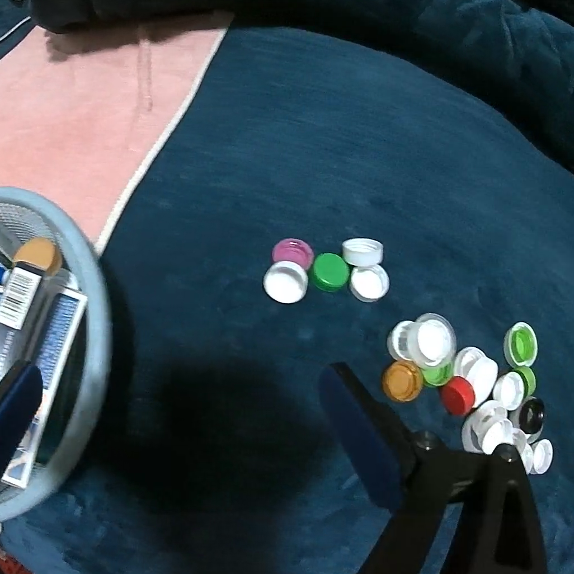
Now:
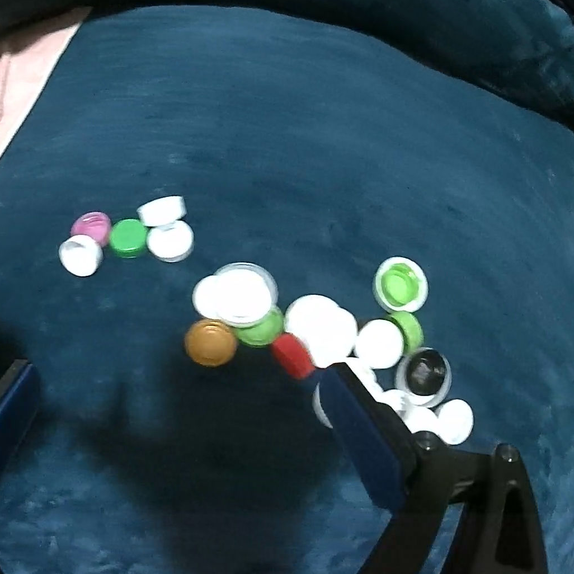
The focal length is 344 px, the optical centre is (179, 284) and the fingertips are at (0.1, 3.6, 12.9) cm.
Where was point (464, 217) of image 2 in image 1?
[559, 292]
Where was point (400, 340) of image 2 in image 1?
[523, 389]
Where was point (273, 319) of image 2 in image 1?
[447, 364]
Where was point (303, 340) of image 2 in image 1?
[467, 384]
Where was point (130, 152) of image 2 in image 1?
[314, 182]
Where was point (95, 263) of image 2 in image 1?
[302, 293]
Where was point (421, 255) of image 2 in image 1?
[532, 322]
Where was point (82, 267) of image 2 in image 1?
[286, 294]
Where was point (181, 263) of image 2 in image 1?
[373, 304]
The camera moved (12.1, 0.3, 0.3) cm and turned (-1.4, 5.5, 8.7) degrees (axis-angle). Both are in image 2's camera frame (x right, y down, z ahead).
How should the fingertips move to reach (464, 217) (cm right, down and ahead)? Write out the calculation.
Same point in image 1: (559, 292)
Lens distortion: too large to triangulate
Estimated depth ≈ 20.6 cm
Right of the camera ≈ 23.4 cm
Down from the camera ≈ -5.6 cm
From the fingertips = (right, down, depth) - fingertips = (23.4, -5.6, 20.6) - (0.1, 3.6, 12.9) = (23.3, -9.2, 7.7) cm
Between the fingers? no
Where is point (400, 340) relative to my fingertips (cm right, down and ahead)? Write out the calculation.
Same point in image 1: (523, 389)
Lens distortion: too large to triangulate
Estimated depth ≈ 17.7 cm
Right of the camera ≈ 13.6 cm
Down from the camera ≈ 3.4 cm
From the fingertips = (right, down, depth) - fingertips = (13.6, 3.4, 17.7) - (0.1, 3.6, 12.9) = (13.5, -0.2, 4.8) cm
Between the fingers? no
